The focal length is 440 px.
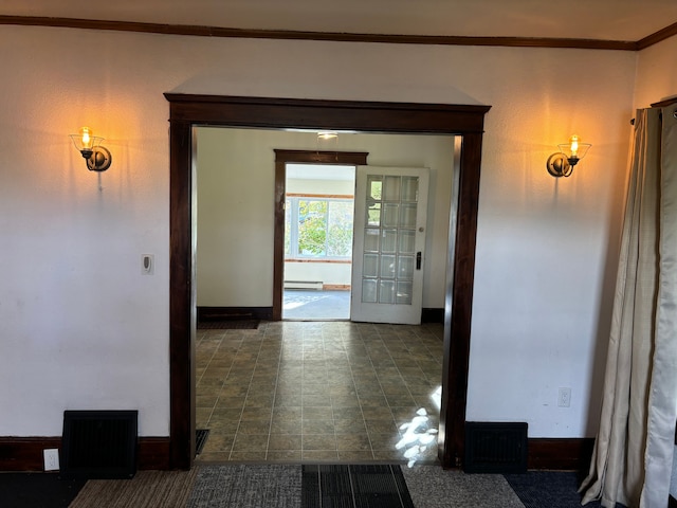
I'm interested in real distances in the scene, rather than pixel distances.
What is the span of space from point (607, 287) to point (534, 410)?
2.81 feet

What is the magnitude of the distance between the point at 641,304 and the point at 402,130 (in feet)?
5.04

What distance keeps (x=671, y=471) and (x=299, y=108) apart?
2.71m

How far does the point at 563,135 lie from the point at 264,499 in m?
2.61

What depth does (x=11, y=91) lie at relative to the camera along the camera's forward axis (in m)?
2.37

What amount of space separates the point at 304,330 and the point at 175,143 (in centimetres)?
359

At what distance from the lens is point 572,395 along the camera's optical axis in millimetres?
2684

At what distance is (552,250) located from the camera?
2604 mm

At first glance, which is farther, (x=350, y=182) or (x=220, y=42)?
(x=350, y=182)

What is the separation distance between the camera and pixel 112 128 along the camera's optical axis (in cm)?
240

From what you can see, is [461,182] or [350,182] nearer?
[461,182]

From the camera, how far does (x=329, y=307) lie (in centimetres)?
728

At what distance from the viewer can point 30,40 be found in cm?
235

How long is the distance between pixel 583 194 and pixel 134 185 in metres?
2.56

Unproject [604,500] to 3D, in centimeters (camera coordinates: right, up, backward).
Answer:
(143, -132, -238)

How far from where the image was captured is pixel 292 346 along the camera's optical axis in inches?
195

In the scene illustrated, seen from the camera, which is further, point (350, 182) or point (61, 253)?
point (350, 182)

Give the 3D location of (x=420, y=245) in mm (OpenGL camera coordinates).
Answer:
(1097, 120, -5910)

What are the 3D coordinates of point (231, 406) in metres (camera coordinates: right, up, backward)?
(-0.84, -1.20, -3.47)

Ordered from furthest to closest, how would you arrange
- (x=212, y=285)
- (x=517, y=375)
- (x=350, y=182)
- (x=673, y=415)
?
1. (x=350, y=182)
2. (x=212, y=285)
3. (x=517, y=375)
4. (x=673, y=415)

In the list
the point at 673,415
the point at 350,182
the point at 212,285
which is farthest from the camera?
the point at 350,182

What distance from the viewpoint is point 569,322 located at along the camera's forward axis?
8.66 ft

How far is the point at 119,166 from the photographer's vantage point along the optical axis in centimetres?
243
